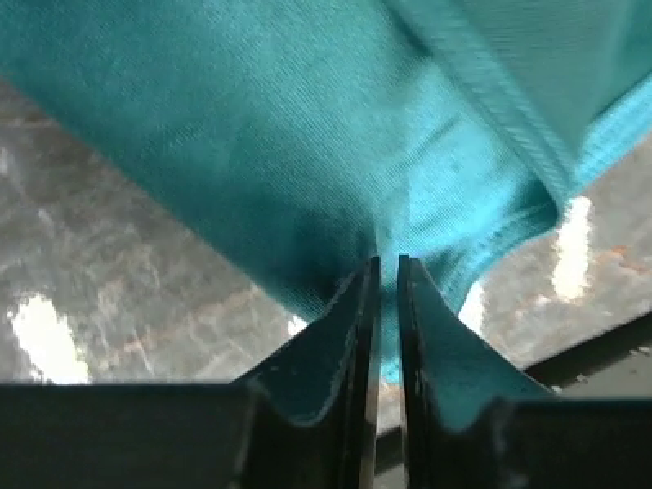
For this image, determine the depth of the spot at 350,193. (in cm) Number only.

15.2

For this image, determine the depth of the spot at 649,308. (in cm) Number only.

23.4

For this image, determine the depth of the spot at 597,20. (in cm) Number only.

15.1

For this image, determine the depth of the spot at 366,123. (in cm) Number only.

14.4

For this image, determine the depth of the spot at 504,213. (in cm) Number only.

17.3

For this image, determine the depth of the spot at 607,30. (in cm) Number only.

15.4

